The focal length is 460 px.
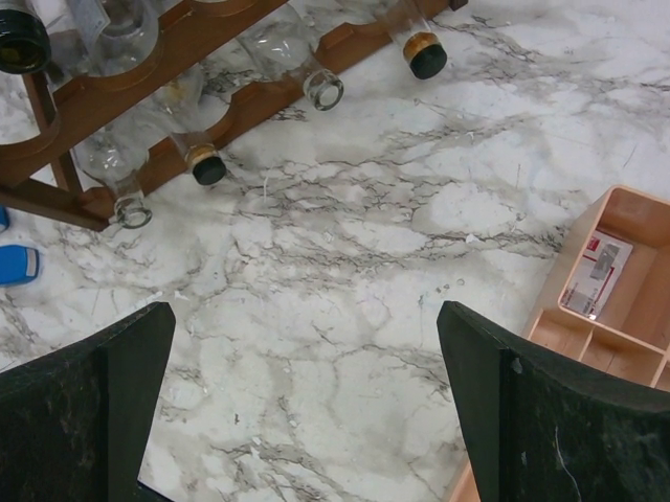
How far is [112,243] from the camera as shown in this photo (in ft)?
1.54

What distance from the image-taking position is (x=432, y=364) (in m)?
0.37

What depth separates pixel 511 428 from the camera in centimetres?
9.5

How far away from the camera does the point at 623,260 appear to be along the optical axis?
1.100ft

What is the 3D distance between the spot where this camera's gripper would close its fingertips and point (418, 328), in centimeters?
24.7

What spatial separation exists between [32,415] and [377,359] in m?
0.33

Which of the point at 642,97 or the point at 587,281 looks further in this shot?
the point at 642,97

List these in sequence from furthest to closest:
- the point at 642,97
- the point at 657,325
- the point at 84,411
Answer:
the point at 642,97 → the point at 657,325 → the point at 84,411

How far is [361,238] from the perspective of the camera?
1.322ft

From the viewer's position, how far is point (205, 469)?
0.40m

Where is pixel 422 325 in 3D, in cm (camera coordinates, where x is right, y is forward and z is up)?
(7.2, 37.8, -6.2)

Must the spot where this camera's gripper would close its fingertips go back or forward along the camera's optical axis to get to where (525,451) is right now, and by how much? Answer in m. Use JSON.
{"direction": "back", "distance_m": 0.060}

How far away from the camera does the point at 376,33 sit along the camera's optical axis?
1.331ft

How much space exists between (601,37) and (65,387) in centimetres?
45.2

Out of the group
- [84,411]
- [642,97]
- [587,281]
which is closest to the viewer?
[84,411]

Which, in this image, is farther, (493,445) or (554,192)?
(554,192)

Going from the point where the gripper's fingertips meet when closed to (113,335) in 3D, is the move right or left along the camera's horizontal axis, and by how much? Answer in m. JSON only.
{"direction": "left", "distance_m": 0.044}

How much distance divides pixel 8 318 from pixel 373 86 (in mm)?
461

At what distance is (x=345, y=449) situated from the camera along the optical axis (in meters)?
0.38

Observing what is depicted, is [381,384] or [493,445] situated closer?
[493,445]

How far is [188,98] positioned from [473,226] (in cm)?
30.1

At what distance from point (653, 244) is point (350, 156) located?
9.77 inches

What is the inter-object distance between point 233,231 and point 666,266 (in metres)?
0.35

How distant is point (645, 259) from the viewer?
1.119 feet

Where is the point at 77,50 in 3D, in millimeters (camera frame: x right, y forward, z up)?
(-284, 490, 221)

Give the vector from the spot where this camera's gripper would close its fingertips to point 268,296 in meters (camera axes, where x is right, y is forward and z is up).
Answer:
(-0.052, 0.267, -0.022)

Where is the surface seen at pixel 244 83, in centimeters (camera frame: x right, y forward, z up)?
(-9.2, 45.9, 17.1)
